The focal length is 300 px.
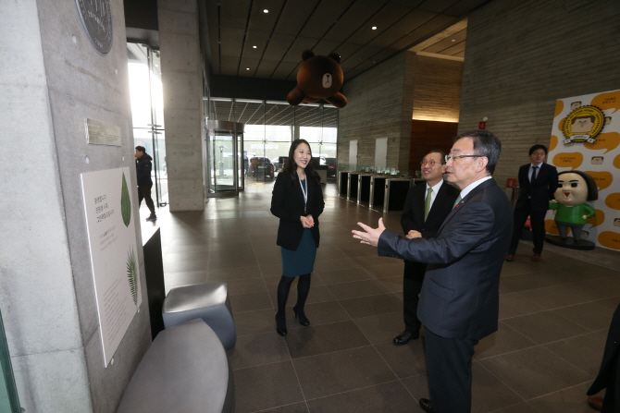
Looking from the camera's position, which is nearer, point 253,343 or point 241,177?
point 253,343

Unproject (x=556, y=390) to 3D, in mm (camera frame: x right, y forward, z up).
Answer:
(1772, 2154, -1323)

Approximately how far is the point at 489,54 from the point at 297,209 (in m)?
8.11

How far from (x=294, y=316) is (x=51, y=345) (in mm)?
2270

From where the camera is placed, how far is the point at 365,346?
2600mm

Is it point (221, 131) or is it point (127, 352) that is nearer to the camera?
point (127, 352)

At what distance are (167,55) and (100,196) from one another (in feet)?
26.7

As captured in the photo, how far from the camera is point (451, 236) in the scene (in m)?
1.42

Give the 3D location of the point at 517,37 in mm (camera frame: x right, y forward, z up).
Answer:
(4878, 7039, 3976)

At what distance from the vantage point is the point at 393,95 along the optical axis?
12.1 meters

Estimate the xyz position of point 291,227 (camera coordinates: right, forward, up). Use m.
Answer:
(-0.16, 2.58, -0.18)

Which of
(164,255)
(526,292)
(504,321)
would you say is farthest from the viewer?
(164,255)

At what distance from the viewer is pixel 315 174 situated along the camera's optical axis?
109 inches

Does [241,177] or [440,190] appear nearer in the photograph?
[440,190]

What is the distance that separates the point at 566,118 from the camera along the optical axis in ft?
19.6

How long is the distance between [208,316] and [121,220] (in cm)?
112

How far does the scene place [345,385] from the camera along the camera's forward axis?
2.16 metres

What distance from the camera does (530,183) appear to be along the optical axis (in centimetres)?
477

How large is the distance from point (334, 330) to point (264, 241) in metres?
3.08

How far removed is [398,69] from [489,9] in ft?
13.6

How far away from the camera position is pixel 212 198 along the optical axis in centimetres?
1145

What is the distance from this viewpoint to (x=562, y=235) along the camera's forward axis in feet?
18.8

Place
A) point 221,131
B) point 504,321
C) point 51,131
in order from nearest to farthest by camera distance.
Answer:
point 51,131 → point 504,321 → point 221,131
